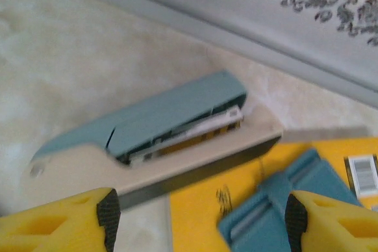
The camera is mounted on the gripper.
For alignment with the yellow-orange book at (188, 237), how should the TCP move across and up or down in its own frame? [cm] Answer in a sentence.
1.2cm left and 8.5cm down should do it.

depth of the yellow-orange book at (188, 237)
[cm] Tell me briefly.
17.5cm, roughly.

